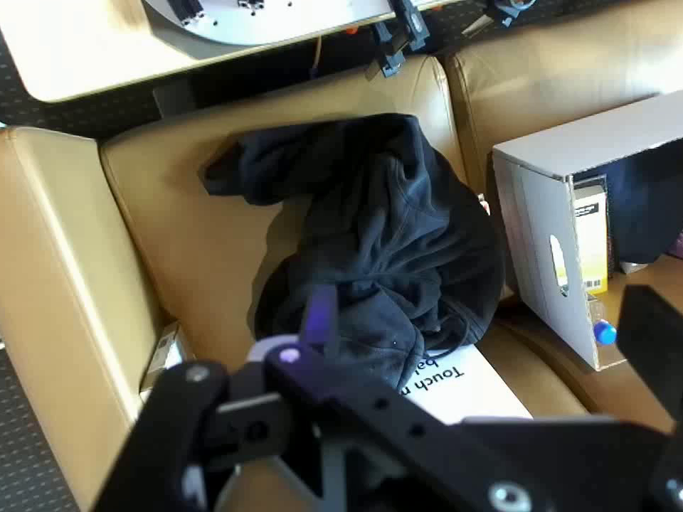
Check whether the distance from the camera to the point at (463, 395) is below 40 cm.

no

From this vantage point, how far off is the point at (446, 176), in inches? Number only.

30.7

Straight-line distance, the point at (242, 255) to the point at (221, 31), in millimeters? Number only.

394

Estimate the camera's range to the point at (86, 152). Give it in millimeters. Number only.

793

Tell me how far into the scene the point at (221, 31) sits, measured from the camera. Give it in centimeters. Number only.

58.2

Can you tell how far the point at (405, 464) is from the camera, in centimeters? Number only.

7.7

